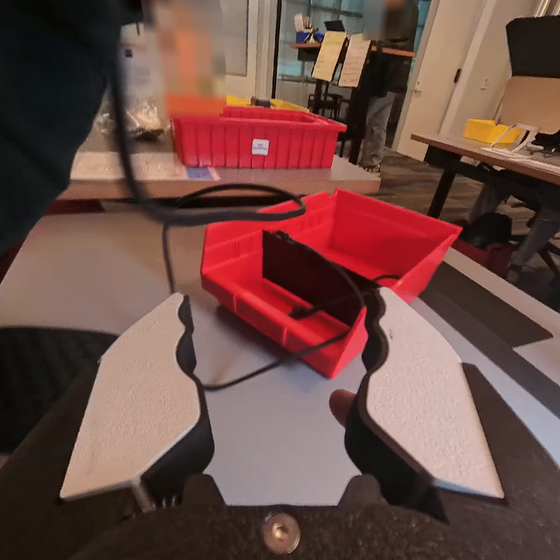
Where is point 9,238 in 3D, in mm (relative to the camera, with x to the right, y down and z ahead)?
(-196, -28, 233)

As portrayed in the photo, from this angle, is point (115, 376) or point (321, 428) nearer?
point (115, 376)

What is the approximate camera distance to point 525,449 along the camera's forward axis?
6.2cm

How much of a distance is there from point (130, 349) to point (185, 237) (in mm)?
511

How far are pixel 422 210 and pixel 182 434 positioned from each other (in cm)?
355.4

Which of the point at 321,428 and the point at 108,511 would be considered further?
the point at 321,428

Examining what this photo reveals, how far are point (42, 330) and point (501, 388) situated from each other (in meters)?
0.49

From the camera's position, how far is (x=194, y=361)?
0.11 meters

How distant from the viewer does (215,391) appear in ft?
0.98

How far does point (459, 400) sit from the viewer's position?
2.91 inches

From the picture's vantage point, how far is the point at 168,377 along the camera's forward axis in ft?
0.27

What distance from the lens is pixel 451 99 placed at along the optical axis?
15.283 feet

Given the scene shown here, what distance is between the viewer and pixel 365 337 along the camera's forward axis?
329 mm

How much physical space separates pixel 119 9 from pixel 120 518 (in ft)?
0.65

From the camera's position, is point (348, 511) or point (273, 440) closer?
point (348, 511)

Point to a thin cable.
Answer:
(251,373)

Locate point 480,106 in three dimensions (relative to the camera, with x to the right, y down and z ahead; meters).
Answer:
(2.772, -2.361, 4.614)

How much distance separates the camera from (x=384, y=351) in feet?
0.30
